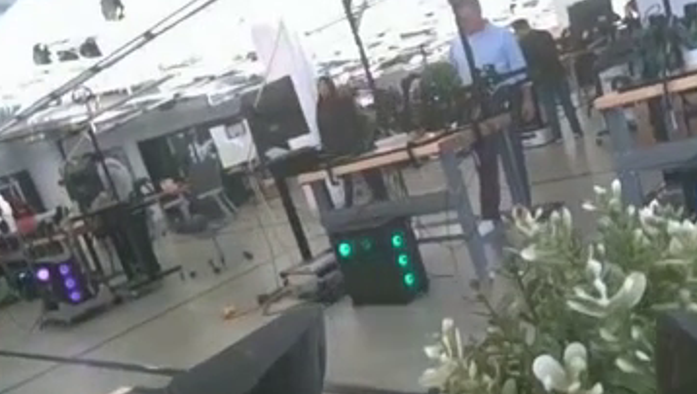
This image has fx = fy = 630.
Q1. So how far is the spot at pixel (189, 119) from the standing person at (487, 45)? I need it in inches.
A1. That's roughly 91.4 in.

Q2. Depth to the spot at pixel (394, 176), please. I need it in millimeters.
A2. 3762 mm or so.

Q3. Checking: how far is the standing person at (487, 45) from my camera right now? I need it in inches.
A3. About 144.8 in from the camera.

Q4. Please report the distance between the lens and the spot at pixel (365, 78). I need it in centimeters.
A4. Maybe 402.3 cm.

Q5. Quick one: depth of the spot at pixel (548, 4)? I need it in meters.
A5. Approximately 3.766 m.

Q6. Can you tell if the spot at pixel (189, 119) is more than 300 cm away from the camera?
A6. Yes

